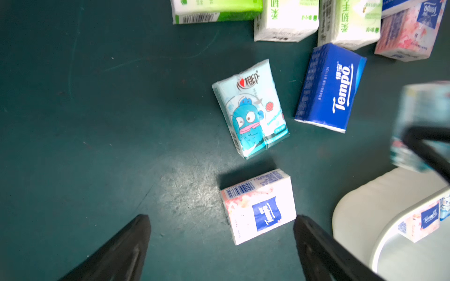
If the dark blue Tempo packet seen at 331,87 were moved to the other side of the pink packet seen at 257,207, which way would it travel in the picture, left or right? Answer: left
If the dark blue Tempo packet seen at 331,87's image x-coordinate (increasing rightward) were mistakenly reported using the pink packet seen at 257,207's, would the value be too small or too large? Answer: too small
